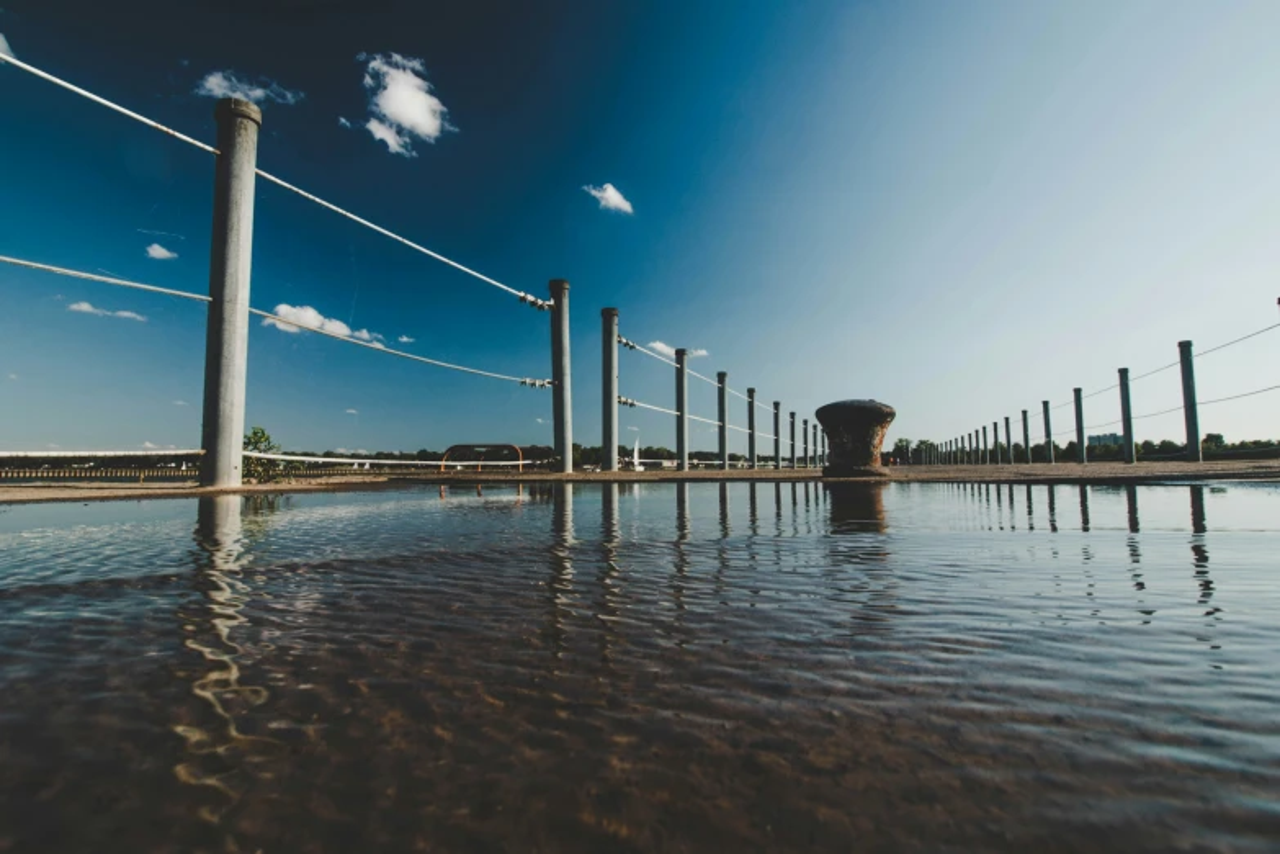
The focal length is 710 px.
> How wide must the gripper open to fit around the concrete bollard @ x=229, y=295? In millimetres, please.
102 millimetres.
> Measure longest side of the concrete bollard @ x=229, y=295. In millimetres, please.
1090 millimetres.
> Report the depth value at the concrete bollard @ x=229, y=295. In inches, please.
79.1 inches.
